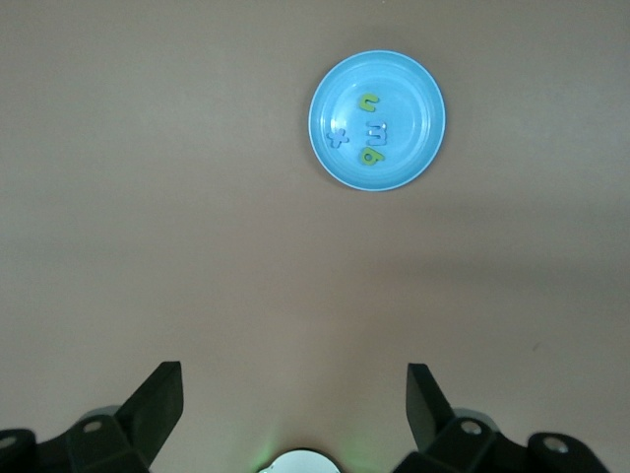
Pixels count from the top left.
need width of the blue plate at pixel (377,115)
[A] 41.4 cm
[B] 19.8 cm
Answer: [B] 19.8 cm
